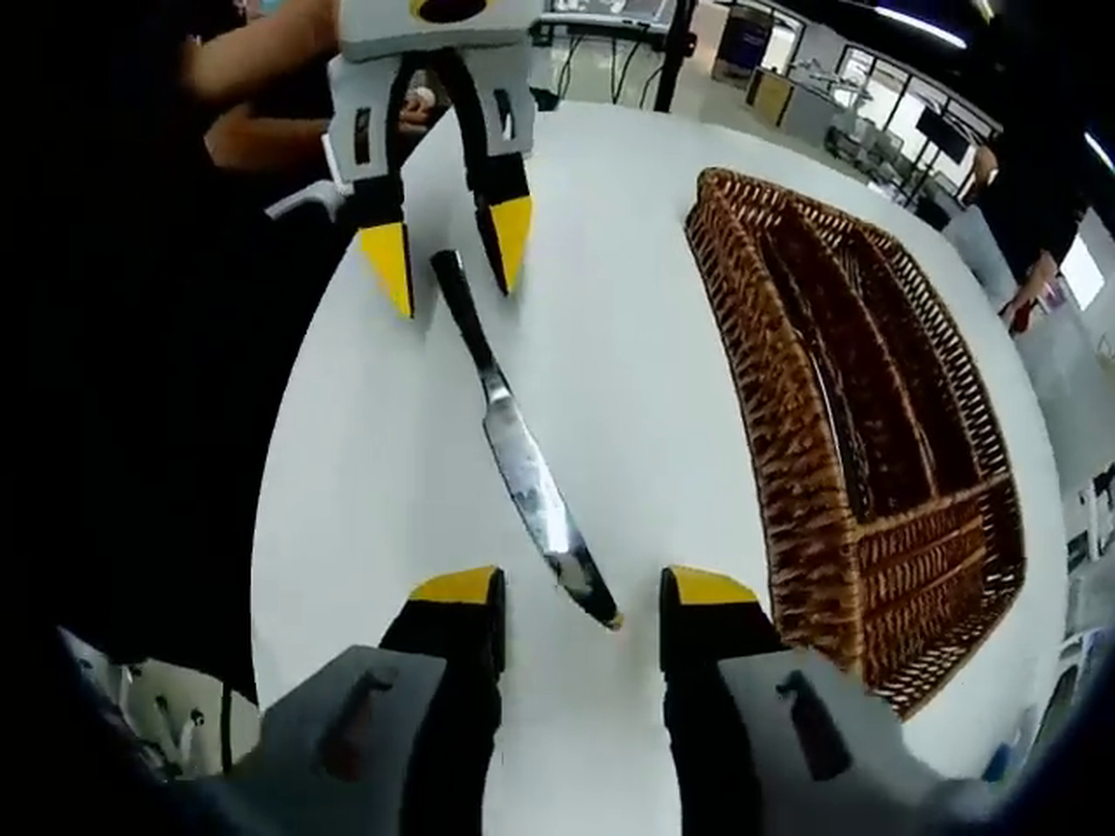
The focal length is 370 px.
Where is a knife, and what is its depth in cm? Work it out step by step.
Location: (514, 453)
Opposite edges: (493, 456), (534, 437)
Apparent size = √((534 − 493)² + (456 − 437)²) = 45 px
Actual size ≈ 1.9 cm
Depth = focal length × actual size ÷ apparent size = 370 × 1.9 ÷ 45 = 15.6 cm
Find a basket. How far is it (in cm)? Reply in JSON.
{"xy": [870, 401], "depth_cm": 16.7}
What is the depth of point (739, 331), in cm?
18.4
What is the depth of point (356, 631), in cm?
10.2
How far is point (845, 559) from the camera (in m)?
0.097
